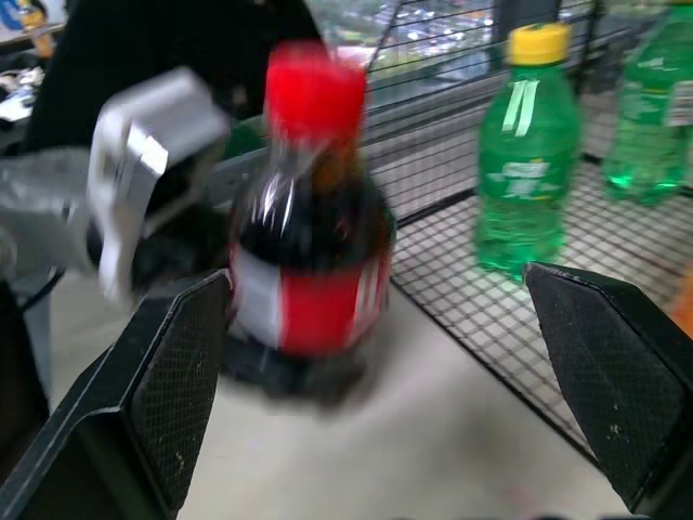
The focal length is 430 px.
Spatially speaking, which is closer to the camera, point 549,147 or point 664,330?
point 664,330

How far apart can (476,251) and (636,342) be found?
0.834 feet

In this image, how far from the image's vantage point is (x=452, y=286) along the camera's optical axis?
1.011 feet

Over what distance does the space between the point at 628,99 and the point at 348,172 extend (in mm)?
292

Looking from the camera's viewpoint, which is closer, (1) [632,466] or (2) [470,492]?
(1) [632,466]

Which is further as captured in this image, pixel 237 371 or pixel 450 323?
pixel 450 323

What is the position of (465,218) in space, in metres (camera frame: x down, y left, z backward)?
(-0.036, -0.108, -0.375)

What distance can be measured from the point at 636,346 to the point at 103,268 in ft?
0.606

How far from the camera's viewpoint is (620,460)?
0.069 meters

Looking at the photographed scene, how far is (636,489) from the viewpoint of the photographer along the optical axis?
0.066 metres

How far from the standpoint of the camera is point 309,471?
20.9 cm

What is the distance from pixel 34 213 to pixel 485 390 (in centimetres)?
24.5

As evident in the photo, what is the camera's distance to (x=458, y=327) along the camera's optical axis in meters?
0.275

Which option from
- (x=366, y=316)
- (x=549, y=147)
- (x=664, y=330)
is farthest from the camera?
(x=549, y=147)

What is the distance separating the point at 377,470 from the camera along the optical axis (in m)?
0.206

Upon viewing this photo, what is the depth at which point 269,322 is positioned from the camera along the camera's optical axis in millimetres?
165

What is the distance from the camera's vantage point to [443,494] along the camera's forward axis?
0.637 feet

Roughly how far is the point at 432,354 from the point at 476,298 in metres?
0.060

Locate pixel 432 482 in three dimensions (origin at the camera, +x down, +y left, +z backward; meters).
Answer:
(0.104, -0.043, -0.199)

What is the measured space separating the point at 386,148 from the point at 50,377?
35.1 centimetres

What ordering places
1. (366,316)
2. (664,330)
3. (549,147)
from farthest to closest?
(549,147) → (366,316) → (664,330)

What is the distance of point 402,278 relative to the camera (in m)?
0.320

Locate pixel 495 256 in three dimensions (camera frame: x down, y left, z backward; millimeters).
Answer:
(-3, -106, -295)
